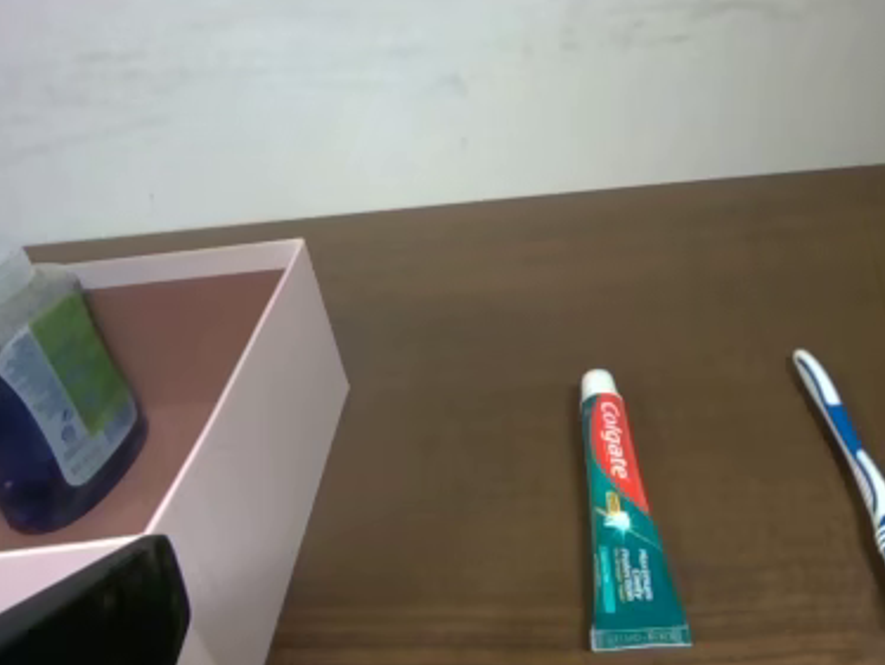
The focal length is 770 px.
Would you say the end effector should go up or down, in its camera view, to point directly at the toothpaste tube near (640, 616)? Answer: down
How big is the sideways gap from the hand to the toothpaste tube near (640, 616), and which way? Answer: 3.1 cm to the right
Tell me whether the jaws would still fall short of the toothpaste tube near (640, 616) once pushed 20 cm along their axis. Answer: no
